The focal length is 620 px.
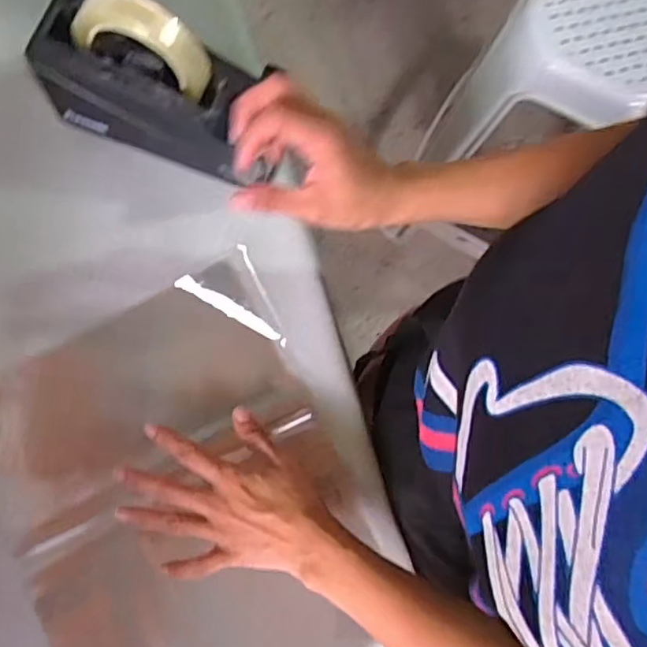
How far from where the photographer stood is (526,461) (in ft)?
0.86

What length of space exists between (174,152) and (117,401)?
8.40 inches

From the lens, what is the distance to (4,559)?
441mm

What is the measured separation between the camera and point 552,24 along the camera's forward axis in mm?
893

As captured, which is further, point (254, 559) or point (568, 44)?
point (568, 44)

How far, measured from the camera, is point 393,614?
37.5cm

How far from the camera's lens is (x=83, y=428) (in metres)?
0.48

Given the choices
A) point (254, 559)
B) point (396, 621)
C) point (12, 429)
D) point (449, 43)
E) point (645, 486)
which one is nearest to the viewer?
point (645, 486)

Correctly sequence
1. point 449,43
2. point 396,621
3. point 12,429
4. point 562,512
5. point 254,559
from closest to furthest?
point 562,512 < point 396,621 < point 254,559 < point 12,429 < point 449,43

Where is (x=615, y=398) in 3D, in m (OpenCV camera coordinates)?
(0.105, 0.028, 0.236)

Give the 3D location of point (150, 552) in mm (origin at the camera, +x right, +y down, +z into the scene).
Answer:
(-134, 175, 454)

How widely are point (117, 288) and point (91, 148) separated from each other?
0.13 metres

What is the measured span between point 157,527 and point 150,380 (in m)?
0.12

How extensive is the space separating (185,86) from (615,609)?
17.00 inches

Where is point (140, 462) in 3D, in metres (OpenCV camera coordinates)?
(-0.147, 0.112, 0.477)

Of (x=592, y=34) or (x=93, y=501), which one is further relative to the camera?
(x=592, y=34)

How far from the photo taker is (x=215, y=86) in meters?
0.49

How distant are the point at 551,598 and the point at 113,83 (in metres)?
0.43

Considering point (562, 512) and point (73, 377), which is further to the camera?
point (73, 377)

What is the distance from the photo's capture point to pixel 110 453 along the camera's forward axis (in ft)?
1.57

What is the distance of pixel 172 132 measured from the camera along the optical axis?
1.603 ft

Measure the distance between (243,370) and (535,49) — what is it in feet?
2.24

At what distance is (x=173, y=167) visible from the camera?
0.53 m
